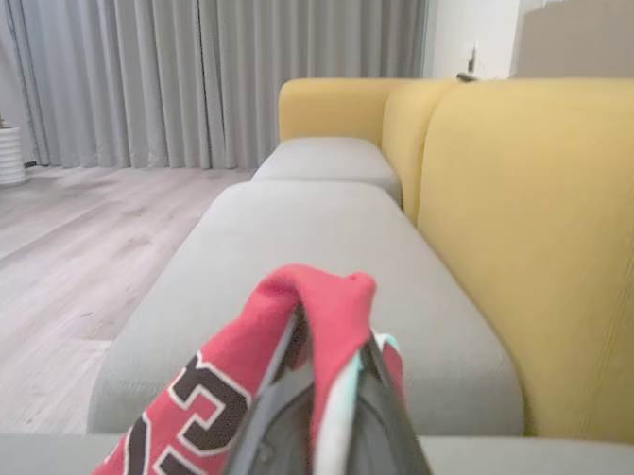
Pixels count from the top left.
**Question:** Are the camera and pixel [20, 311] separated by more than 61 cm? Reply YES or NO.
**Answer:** YES

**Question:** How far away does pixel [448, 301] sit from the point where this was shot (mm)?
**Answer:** approx. 731 mm

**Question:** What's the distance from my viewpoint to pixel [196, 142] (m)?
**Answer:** approx. 3.653 m

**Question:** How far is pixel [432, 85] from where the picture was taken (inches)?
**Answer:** approx. 65.8 in

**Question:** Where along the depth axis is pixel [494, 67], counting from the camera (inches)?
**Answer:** approx. 70.7 in

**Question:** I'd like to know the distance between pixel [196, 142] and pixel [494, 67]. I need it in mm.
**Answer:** approx. 2451 mm

